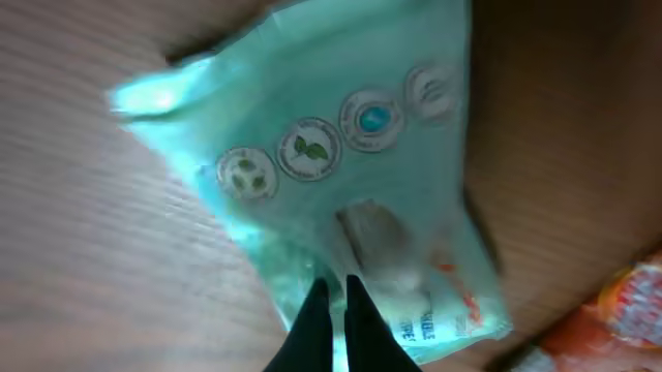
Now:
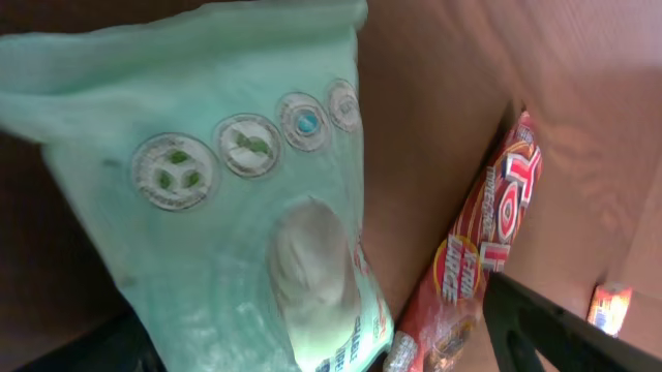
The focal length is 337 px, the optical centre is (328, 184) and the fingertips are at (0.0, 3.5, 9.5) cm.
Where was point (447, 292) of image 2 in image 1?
[625, 328]
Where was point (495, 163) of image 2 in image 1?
out of view
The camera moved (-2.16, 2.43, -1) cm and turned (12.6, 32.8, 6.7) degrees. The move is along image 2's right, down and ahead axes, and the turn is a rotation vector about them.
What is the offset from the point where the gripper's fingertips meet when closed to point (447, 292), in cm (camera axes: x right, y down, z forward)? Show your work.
In image 1: (625, 328)
Lens distortion: small
Corrected for the turn = (625, 328) rotated by (-12.6, -32.8, -6.7) degrees = (406, 352)
Parallax in y = 352 - 292 = 60 px
Pixels from centre = 352 - 184 = 168 px
Depth = (focal length × move down - pixels from centre × move ahead) / parallax = (337 × 2.43 - 168 × (-1)) / 60 = (818.91 - (-168)) / 60 = 986.91 / 60 = 16.4 cm
Right of the camera = (x - centre x) × depth / focal length = (447 - 328) × 16.4 / 337 = 5.8 cm
Down from the camera = (y - centre y) × depth / focal length = (292 - 184) × 16.4 / 337 = 5.3 cm
From the fingertips = (right, down, depth) - fingertips = (5.8, 5.3, 16.4) - (0.0, 3.5, 9.5) = (5.8, 1.8, 6.9) cm
Is that point where the fingertips would close? no
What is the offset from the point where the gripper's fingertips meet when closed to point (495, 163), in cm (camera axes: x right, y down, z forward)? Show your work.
In image 1: out of view, so can't triangulate
Depth ≈ 17.7 cm
Right of the camera = (x - centre x) × depth / focal length = (495 - 328) × 17.7 / 337 = 8.8 cm
Down from the camera = (y - centre y) × depth / focal length = (163 - 184) × 17.7 / 337 = -1.1 cm
From the fingertips = (right, down, depth) - fingertips = (8.8, -1.1, 17.7) - (0.0, 3.5, 9.5) = (8.8, -4.6, 8.2) cm
Is that point where the fingertips would close? no
